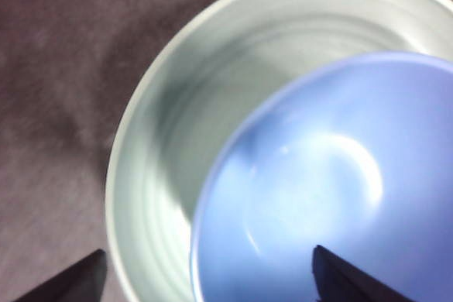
Looking at the bowl at <321, 197> and the plate at <163, 142>, the one closer to the robot's fingers is the plate.
